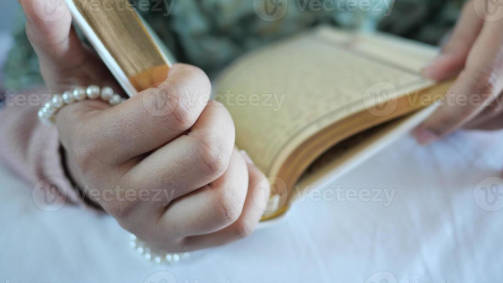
The open book lies at roughly 22.6 cm from the camera.
Comparing the spot at (185, 9) and the spot at (458, 91), the more distant object is the spot at (185, 9).
From where the picture was taken, the spot at (123, 19) is about 16.7 cm away.
The pearl bracelet at (114, 101) appears at a camera distance of 18.5 cm.
